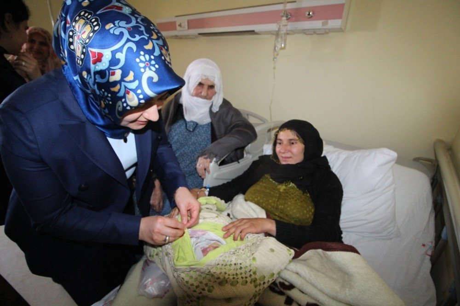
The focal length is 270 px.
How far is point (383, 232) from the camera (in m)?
1.243
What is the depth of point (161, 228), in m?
0.834
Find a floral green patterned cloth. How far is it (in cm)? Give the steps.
Location: (222, 267)
Endpoints: (150, 258), (290, 261)
Size in pixels = sqrt((290 - 150)^2 + (261 - 258)^2) = 140 px
True size: about 45.0 cm
Distance = focal length * true size / size in pixels = 270 * 45.0 / 140 = 86.8 cm
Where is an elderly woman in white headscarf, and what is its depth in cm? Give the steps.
Location: (203, 124)
Endpoints: (166, 212), (210, 59)
Size in pixels = sqrt((210 - 166)^2 + (212 - 59)^2) = 159 px
True size: about 99.6 cm
Distance = focal length * true size / size in pixels = 270 * 99.6 / 159 = 169.1 cm
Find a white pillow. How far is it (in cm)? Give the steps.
Location: (366, 190)
Endpoints: (355, 150), (380, 237)
Size in pixels = sqrt((380 - 355)^2 + (237 - 150)^2) = 91 px
True size: about 42.4 cm
Distance = focal length * true size / size in pixels = 270 * 42.4 / 91 = 125.8 cm
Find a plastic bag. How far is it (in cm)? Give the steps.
Location: (153, 281)
Endpoints: (145, 259), (159, 297)
Size in pixels = sqrt((159 - 145)^2 + (297 - 259)^2) = 40 px
True size: about 14.5 cm
Distance = focal length * true size / size in pixels = 270 * 14.5 / 40 = 97.9 cm
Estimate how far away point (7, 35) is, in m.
1.239
